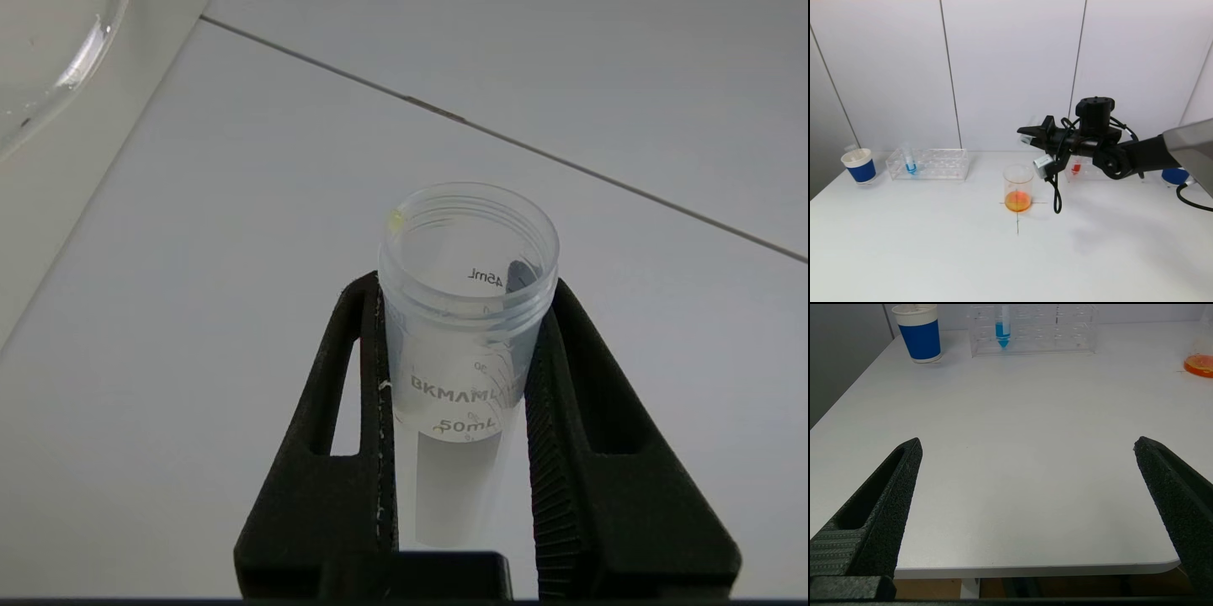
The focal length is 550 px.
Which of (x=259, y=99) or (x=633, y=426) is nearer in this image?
(x=633, y=426)

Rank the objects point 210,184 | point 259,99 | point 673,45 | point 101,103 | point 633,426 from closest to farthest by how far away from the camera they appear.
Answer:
point 633,426 → point 101,103 → point 210,184 → point 259,99 → point 673,45

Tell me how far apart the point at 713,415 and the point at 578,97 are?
0.842 feet

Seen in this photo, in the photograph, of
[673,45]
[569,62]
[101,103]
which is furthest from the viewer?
[673,45]

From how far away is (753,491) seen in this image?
363 mm

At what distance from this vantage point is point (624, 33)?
1.512 feet

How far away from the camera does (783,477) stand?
0.370 m

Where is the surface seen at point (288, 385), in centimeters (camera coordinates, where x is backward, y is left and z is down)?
(-31.3, 6.6, 4.7)

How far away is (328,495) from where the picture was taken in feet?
0.339

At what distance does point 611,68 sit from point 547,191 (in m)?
0.137

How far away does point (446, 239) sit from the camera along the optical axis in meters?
0.163

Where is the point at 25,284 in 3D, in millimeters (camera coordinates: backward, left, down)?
(-288, 199, -10)

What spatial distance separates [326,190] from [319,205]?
1.2 centimetres

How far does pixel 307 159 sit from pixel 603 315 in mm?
227

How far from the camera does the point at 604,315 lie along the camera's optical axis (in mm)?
379

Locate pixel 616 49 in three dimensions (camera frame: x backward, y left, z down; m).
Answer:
(-0.453, -0.176, -0.209)

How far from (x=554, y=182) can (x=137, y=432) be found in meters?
0.317

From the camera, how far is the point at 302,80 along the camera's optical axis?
377 millimetres

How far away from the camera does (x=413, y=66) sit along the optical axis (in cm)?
40.3

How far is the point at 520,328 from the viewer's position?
0.136 metres

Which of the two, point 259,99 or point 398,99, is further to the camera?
point 398,99

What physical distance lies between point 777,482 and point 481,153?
306mm
